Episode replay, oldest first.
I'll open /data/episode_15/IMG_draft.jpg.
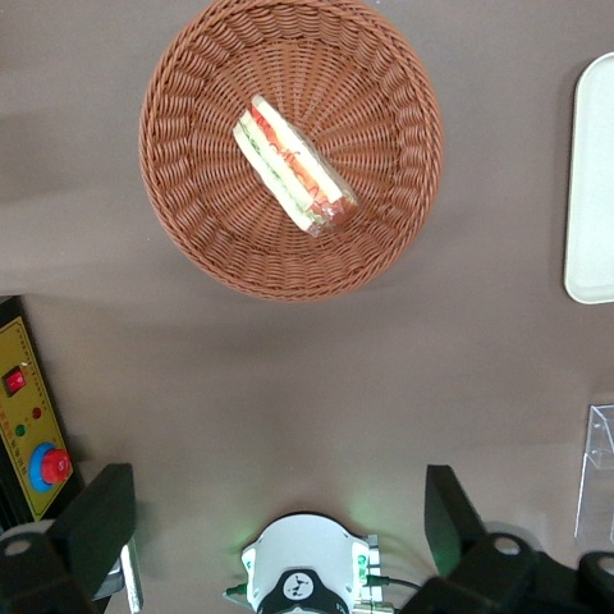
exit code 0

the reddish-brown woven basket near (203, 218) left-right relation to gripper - left
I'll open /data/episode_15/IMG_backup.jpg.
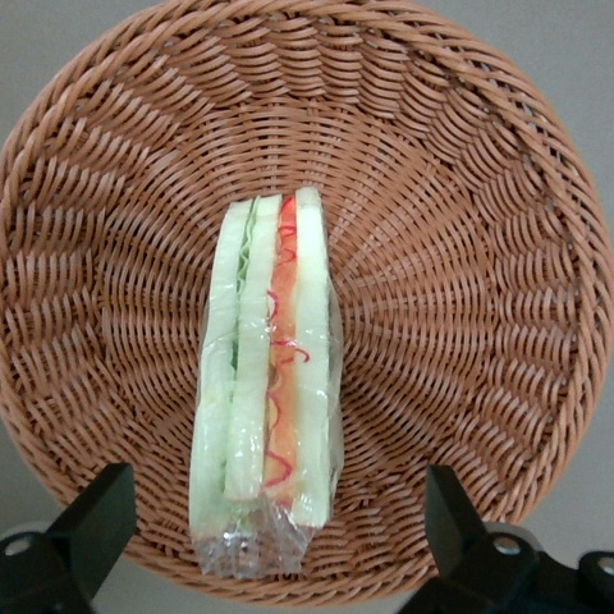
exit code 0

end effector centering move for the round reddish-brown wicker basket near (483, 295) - right: 3.8 in, up: 1.8 in
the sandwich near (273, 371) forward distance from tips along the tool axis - 1.0 in
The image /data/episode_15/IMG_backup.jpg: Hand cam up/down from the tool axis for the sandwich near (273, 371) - up
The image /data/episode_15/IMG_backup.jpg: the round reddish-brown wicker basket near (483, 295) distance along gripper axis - 4.0 in
